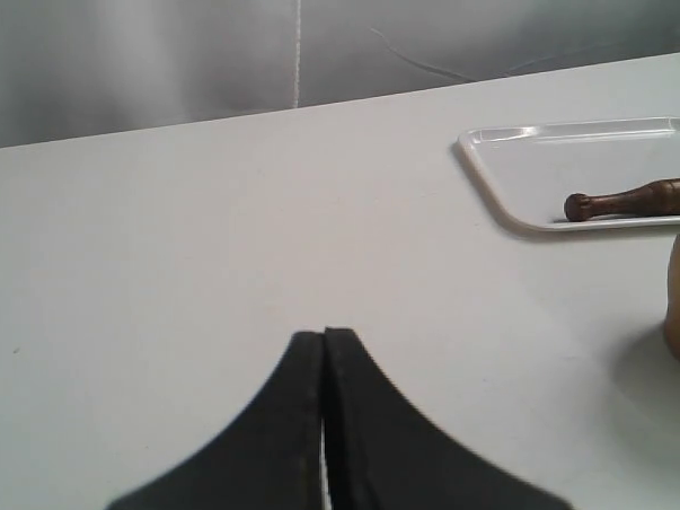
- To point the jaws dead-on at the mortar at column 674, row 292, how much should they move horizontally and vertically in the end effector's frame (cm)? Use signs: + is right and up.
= 19.7, -6.3
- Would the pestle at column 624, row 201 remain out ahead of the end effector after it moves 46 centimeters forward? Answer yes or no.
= No.
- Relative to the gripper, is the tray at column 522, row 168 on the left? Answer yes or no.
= No.
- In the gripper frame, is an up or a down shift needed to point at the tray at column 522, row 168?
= down
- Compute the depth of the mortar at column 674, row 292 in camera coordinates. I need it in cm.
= 31.2
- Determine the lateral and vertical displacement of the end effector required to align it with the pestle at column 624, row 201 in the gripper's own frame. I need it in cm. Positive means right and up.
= 22.4, -4.3
